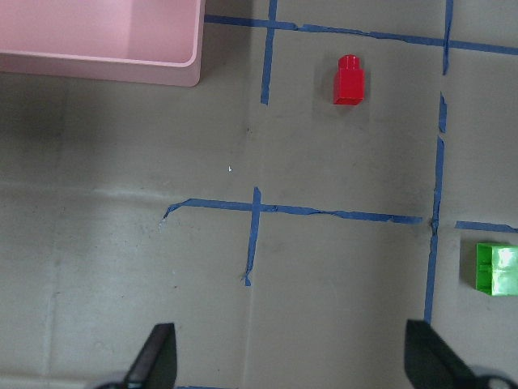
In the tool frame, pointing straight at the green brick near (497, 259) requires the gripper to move down.
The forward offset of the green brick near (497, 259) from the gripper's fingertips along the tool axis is 30.2 cm.
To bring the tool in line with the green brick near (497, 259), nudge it right.
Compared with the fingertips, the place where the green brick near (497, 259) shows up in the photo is higher.
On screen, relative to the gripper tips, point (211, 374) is lower.
